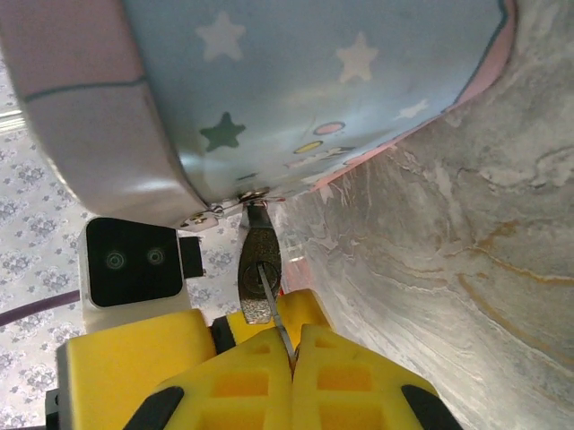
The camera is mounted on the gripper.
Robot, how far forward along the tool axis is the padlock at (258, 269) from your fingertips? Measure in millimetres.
19 millimetres
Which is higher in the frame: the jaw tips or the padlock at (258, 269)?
the padlock at (258, 269)
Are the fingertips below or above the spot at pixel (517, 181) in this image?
below
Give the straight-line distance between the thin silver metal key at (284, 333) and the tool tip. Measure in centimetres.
0.9 centimetres
